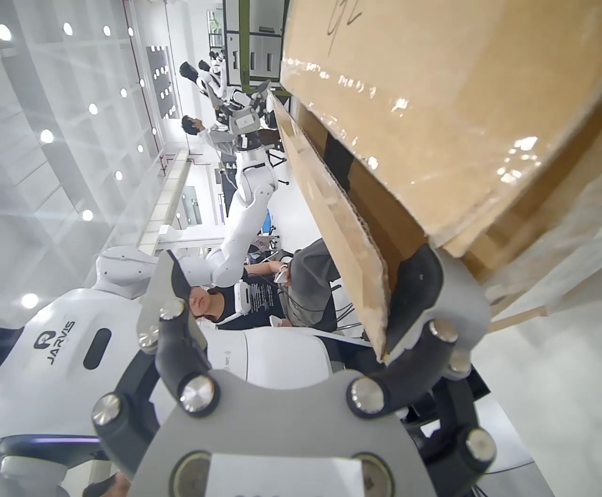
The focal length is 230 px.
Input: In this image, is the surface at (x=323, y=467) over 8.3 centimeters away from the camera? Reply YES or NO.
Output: NO
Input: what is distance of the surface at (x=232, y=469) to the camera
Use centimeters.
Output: The surface at (x=232, y=469) appears at a camera distance of 4.5 centimeters.
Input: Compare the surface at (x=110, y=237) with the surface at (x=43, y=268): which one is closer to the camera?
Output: Between the surface at (x=110, y=237) and the surface at (x=43, y=268), the one that comes first in depth is the surface at (x=43, y=268).
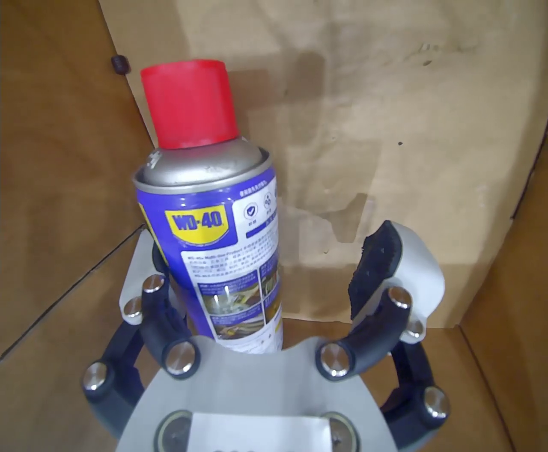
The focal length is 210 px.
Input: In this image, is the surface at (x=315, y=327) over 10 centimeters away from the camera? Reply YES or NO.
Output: YES
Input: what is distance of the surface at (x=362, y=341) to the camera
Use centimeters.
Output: The surface at (x=362, y=341) appears at a camera distance of 6.1 centimeters.
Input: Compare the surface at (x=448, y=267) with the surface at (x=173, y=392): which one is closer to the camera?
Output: Between the surface at (x=448, y=267) and the surface at (x=173, y=392), the one that comes first in depth is the surface at (x=173, y=392).
